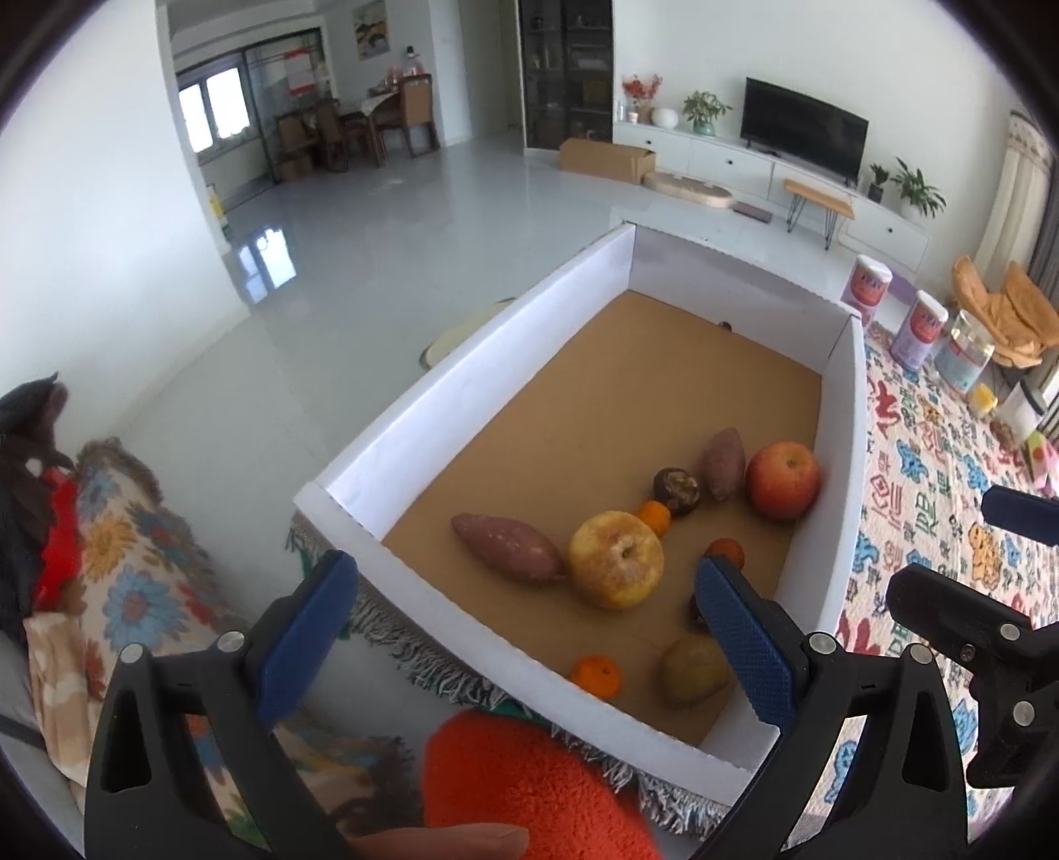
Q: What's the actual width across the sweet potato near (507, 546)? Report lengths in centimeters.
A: About 4.0 cm.
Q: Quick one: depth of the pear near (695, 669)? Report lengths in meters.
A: 0.208 m.
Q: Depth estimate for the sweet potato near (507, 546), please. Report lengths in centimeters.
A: That's 26.8 cm.
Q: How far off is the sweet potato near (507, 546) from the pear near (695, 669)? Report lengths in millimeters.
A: About 150 mm, straight-line.
